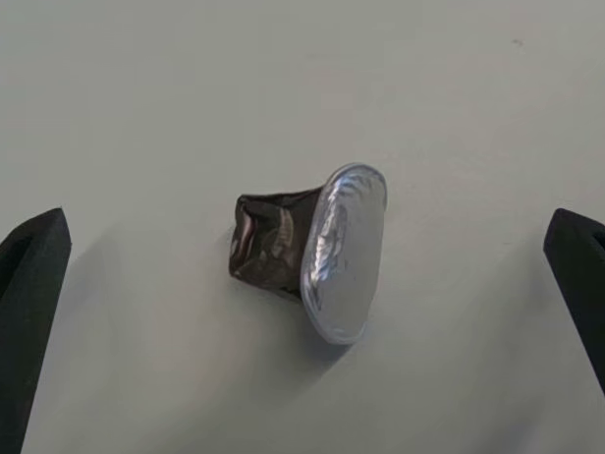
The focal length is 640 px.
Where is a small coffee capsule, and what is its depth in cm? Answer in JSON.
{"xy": [308, 232], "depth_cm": 12.1}
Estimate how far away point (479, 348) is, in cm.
14.2
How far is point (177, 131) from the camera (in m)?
0.154
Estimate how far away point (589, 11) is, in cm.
15.0
